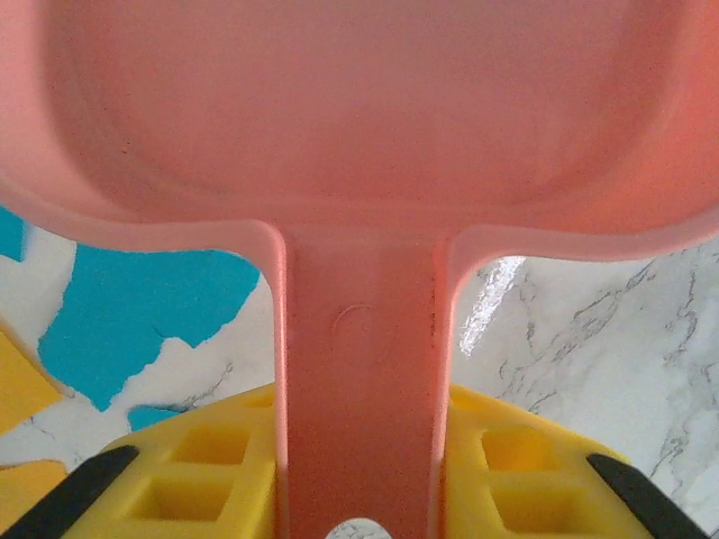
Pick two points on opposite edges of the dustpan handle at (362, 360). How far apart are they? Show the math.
True size ≈ 4.0 cm
Endpoints: (360, 517), (364, 232)
Size in the image = sqrt((364 - 360)^2 + (517 - 232)^2) = 285 px
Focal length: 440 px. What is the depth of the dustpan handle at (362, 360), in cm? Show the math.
Distance from the camera = focal length * true size / size in the image = 440 * 4.0 / 285 = 6.2 cm
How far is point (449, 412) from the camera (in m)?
0.074
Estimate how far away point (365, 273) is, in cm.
6.1
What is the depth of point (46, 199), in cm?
6.4
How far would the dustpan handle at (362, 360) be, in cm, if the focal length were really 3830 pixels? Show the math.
Distance from the camera = focal length * true size / size in the image = 3830 * 4.0 / 285 = 53.8 cm
